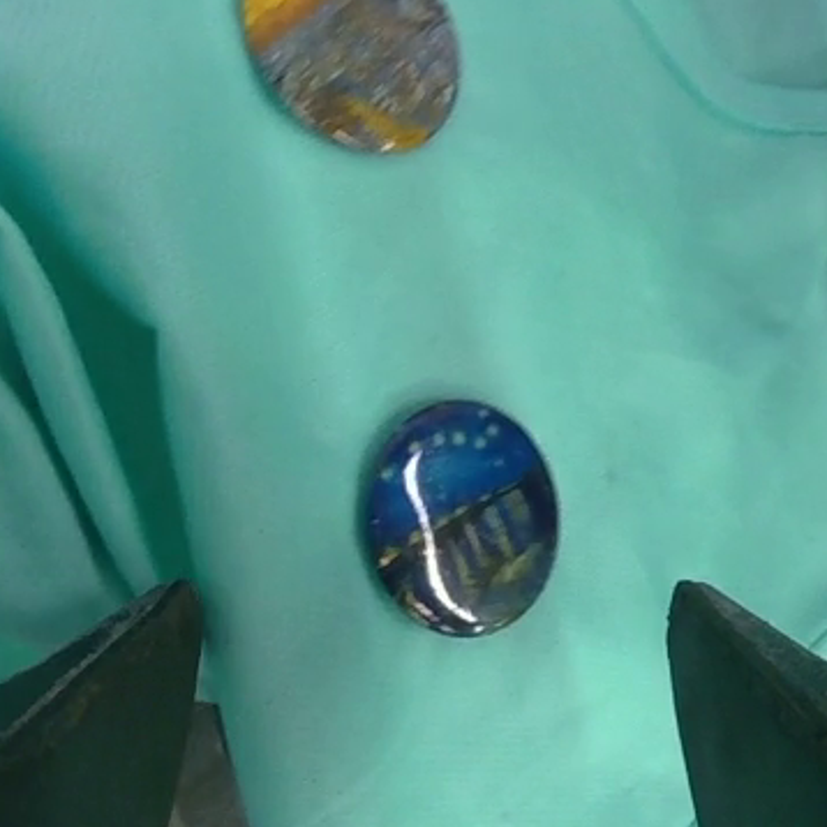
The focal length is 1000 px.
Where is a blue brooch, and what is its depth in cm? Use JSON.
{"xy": [460, 518], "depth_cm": 18.2}
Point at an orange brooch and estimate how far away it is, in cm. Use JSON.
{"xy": [349, 35], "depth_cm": 17.8}
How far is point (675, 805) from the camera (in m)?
0.216
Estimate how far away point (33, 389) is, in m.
0.140
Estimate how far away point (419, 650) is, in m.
0.180
